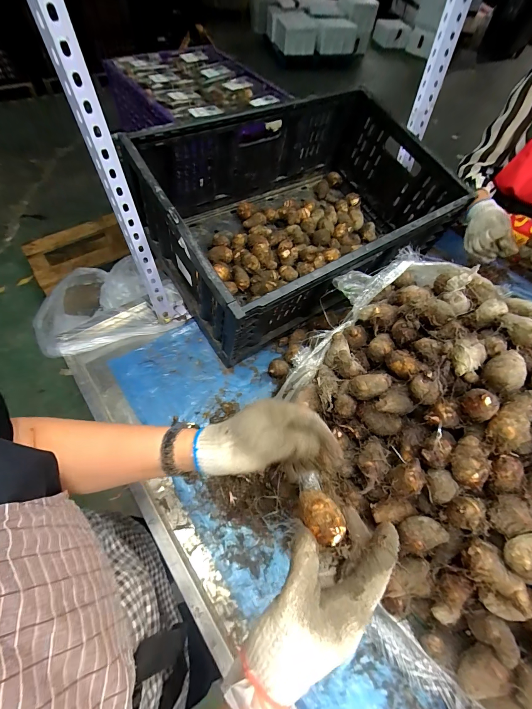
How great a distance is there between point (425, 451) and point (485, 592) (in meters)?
0.145

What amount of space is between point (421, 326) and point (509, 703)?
1.325 ft

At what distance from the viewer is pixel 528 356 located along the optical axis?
1.186ft

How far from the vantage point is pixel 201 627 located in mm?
402

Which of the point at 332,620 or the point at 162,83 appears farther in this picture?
the point at 162,83

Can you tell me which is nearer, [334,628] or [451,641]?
[334,628]

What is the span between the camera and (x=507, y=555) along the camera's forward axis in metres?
0.293

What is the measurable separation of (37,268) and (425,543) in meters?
2.456

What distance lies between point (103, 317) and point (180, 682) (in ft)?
2.188

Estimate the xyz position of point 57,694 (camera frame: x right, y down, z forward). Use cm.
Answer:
(-12.5, 20.3, 18.1)

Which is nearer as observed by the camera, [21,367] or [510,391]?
[510,391]

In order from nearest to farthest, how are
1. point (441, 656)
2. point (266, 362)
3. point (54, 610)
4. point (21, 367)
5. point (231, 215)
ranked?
1. point (54, 610)
2. point (441, 656)
3. point (266, 362)
4. point (231, 215)
5. point (21, 367)

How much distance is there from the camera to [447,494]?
34.0 centimetres

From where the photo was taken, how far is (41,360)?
165.2cm

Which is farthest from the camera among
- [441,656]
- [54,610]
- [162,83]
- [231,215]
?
[162,83]

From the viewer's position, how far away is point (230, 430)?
0.313 meters

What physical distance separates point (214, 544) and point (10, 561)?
34.2cm

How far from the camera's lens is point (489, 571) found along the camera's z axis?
30.5cm

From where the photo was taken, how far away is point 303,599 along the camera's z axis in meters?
0.249

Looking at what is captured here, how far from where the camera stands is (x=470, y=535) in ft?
1.072

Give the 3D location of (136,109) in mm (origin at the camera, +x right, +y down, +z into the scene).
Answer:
(-497, -941, 1163)

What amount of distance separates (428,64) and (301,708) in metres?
1.102

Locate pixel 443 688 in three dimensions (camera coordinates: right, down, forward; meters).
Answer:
(0.191, 0.358, 0.324)
